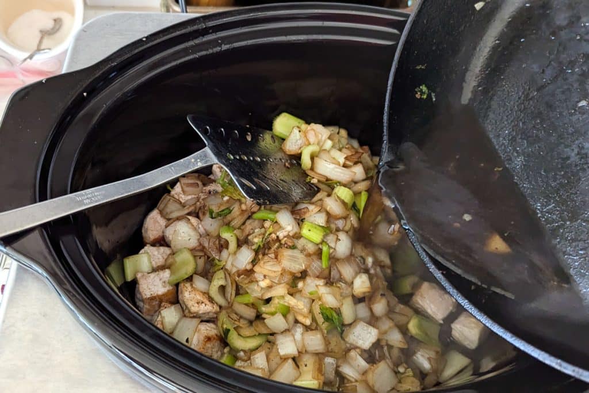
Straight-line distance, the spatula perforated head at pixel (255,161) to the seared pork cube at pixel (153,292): 9.9 centimetres.
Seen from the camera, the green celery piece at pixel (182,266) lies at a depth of 42.5 centimetres.
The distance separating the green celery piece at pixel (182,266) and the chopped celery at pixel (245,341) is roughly 5.9 centimetres.
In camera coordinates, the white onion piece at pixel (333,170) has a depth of 45.0 centimetres.
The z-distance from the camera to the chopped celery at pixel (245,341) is 40.8 centimetres.
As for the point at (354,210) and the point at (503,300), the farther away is the point at (354,210).
